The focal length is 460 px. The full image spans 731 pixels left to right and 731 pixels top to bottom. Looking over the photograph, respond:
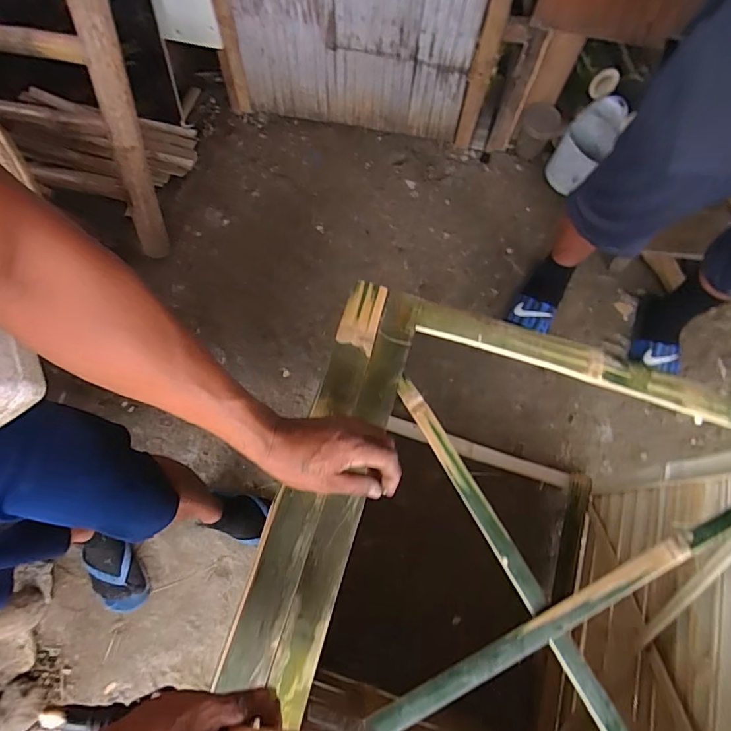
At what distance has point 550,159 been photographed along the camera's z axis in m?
1.47

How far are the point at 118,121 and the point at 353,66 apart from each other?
66.7 centimetres

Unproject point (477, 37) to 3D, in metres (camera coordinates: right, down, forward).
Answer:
(0.303, -0.883, 1.250)

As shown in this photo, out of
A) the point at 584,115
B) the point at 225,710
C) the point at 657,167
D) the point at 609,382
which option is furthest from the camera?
the point at 584,115

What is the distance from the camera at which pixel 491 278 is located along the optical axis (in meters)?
1.39

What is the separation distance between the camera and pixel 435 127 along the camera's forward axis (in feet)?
4.85

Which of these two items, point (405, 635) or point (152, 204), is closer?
point (405, 635)

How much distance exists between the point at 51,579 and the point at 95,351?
1.05 m

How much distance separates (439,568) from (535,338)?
733 millimetres

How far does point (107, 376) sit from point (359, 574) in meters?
0.94

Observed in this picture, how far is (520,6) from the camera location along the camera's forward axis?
1.22 meters

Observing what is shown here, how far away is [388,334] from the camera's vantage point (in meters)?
0.56

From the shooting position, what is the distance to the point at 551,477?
1.15 m

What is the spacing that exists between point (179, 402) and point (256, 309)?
0.99m

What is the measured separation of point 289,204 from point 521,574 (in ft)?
4.19

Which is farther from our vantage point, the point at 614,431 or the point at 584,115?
the point at 584,115

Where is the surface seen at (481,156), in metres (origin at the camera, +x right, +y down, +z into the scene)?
(0.382, -0.685, 1.523)

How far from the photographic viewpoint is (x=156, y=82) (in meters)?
1.39

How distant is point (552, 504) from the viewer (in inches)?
44.41

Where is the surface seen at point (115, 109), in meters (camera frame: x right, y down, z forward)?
(-0.576, -0.588, 1.068)

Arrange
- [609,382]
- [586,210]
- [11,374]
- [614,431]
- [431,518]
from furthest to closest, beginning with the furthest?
[614,431] > [431,518] > [586,210] > [609,382] > [11,374]

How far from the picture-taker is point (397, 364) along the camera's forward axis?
542 millimetres

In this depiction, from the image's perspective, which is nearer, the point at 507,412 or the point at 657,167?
the point at 657,167
